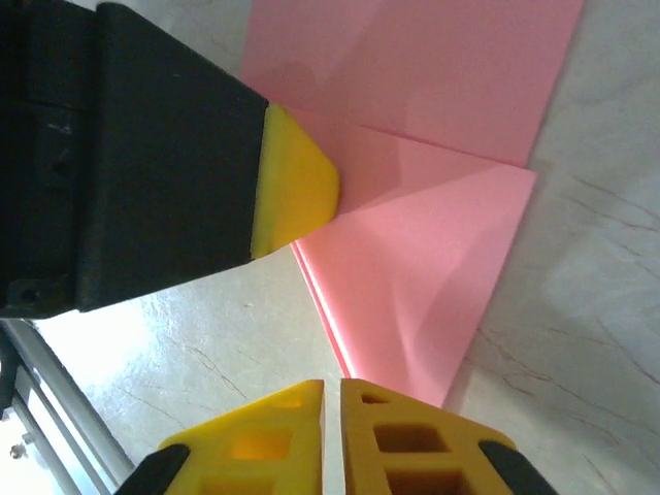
Q1. The triangle at pixel <422, 279> and pixel <19, 254>: which of them is farther from the lens? Reply in plain English.
A1. The triangle at pixel <422, 279> is deeper.

Q2. Work out how far pixel <248, 130> is from the camera's viewpoint. Use meters. Reply in plain English.
A2. I'd estimate 0.087 m.

Q3. Please tell me the depth of pixel <371, 85> as seen from the camera. Use meters. Reply in plain English.
A3. 0.114 m.

Q4. Compute the depth of pixel <425, 245> in camera coordinates. Use meters. Reply in plain English.
A4. It's roughly 0.111 m from the lens.

Q5. Distance of pixel <222, 317> from the lens? Use meters. Reply in plain English.
A5. Estimated at 0.159 m.

